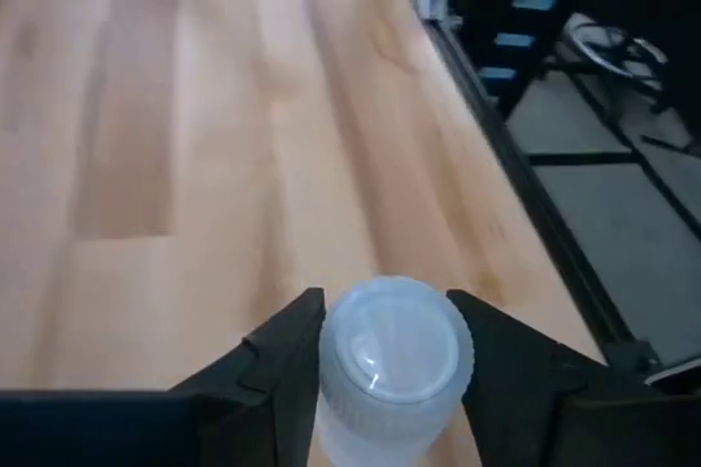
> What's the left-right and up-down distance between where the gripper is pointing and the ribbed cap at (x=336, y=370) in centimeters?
left: 1.4, then down: 0.1
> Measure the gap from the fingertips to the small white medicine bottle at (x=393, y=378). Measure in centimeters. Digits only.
2.6
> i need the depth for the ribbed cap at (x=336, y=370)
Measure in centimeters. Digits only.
8.8
